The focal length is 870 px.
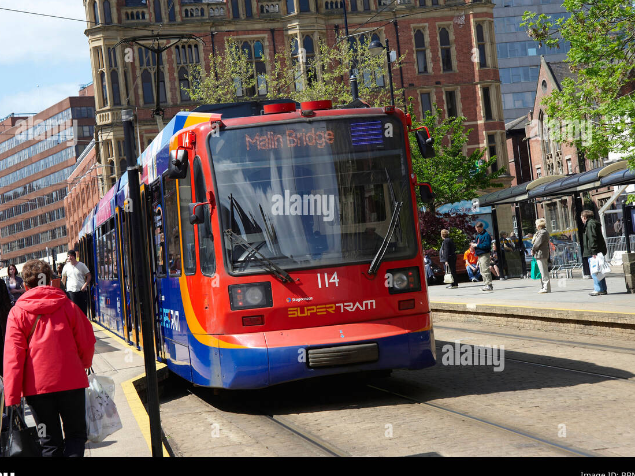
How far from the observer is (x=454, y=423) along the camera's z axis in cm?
754

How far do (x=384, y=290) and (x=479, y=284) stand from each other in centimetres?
1901

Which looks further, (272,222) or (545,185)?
(545,185)

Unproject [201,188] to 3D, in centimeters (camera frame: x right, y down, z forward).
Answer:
(-119, -51, 888)

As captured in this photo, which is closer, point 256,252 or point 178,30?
point 256,252

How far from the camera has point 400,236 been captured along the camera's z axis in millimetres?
9032

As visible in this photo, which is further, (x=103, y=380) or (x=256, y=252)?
(x=256, y=252)

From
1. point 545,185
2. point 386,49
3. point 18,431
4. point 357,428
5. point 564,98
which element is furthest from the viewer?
point 386,49

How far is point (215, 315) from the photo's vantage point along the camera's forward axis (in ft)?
28.7

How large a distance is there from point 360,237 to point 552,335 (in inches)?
255

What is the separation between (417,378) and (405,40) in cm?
5161

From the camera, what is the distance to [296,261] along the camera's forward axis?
343 inches

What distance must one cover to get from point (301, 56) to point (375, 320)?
46.8m

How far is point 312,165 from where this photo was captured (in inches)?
354

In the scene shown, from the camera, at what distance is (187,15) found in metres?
56.5

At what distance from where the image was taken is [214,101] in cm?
4176

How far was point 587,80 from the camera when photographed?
17.5 meters

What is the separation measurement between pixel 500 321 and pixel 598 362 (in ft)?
19.7

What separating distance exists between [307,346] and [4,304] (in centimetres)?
345

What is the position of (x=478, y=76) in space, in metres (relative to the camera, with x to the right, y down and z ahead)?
(11.14, -11.21, 60.26)

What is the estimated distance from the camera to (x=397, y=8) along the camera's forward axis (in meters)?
59.0

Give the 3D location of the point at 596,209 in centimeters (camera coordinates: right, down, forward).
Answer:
(1595, -164, 4980)

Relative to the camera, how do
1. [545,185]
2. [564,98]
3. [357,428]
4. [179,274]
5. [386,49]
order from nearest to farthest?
[357,428], [179,274], [564,98], [545,185], [386,49]
